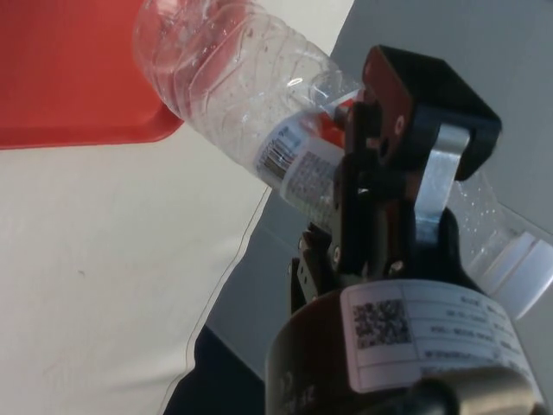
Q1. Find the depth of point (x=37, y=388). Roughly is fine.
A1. 57 cm.

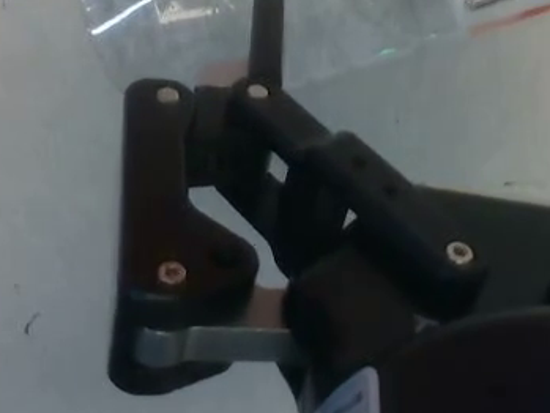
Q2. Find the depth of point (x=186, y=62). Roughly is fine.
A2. 28 cm.

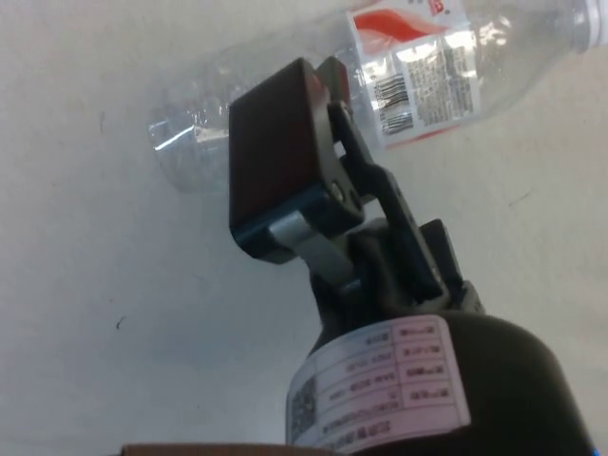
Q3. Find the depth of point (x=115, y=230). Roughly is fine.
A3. 38 cm.

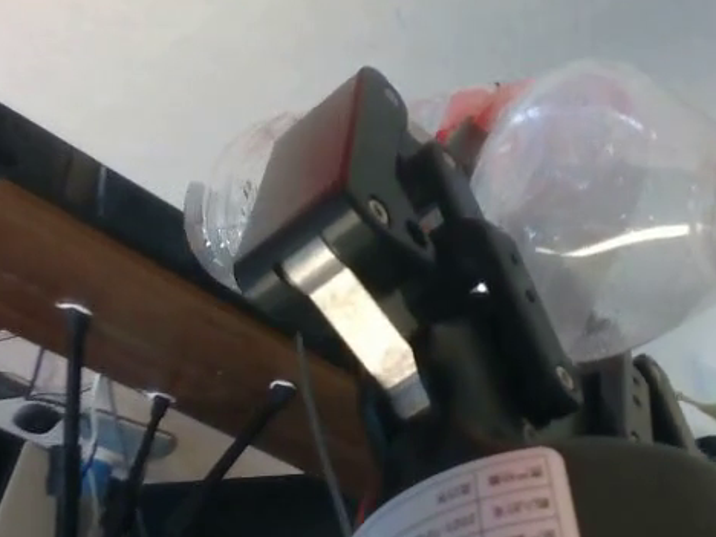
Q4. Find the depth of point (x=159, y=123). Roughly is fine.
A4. 64 cm.

